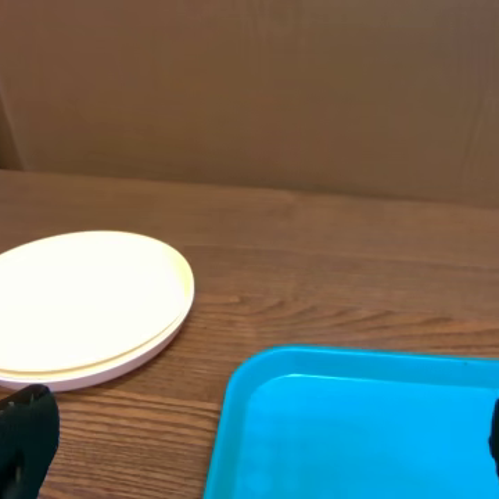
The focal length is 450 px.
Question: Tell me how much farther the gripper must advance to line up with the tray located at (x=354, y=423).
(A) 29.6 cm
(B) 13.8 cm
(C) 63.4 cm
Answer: (B) 13.8 cm

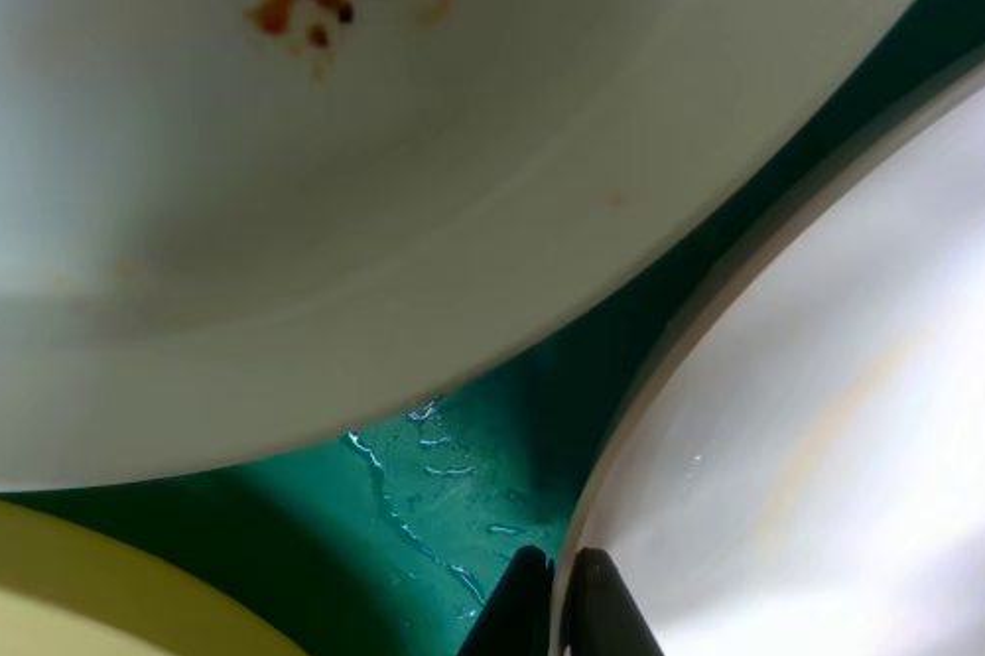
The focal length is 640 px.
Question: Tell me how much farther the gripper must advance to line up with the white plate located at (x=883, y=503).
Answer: 1.1 cm

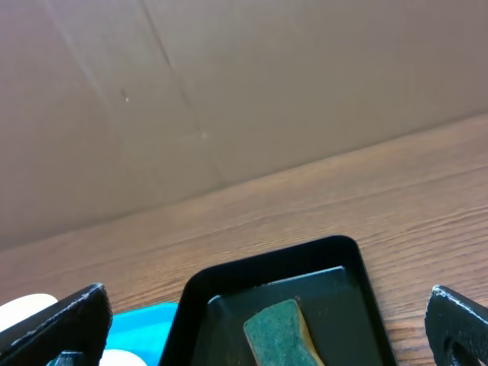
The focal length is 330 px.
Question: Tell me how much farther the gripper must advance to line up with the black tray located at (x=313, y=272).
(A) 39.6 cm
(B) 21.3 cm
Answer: (B) 21.3 cm

